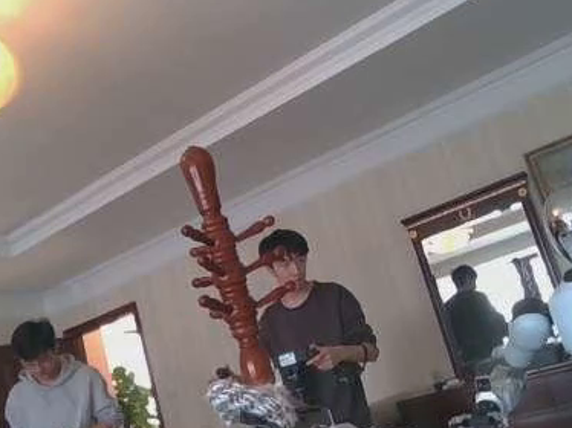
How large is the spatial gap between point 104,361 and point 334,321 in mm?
3467

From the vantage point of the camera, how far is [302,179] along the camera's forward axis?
4208 millimetres

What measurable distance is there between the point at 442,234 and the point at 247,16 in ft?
5.852

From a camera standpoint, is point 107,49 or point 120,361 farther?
point 120,361

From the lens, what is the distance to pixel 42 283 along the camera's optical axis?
16.799ft

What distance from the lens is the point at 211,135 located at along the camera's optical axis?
3.357 meters

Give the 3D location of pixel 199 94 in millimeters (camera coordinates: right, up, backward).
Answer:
(-442, 603, -3106)

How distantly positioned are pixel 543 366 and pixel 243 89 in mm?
2058

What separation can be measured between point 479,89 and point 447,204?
696mm

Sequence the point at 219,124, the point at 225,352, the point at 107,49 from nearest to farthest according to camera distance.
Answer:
the point at 107,49
the point at 219,124
the point at 225,352

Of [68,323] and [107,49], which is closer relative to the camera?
[107,49]

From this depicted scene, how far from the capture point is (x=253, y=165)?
390.5 cm

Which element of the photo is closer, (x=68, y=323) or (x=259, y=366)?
(x=259, y=366)

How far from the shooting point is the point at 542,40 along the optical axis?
3.409 metres

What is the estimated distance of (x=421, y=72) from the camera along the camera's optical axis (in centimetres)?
333.2

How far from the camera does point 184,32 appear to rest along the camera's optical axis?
2.603 m

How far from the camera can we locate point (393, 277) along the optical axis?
3.782m

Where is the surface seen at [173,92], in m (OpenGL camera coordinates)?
(-0.562, 0.599, -3.035)

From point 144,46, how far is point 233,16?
39.8 cm

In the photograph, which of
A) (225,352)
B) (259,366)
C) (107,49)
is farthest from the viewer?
(225,352)

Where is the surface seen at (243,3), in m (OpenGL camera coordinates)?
(-0.176, 0.853, -2.546)

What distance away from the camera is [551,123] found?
346.9 centimetres

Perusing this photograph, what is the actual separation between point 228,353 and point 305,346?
2.201 m
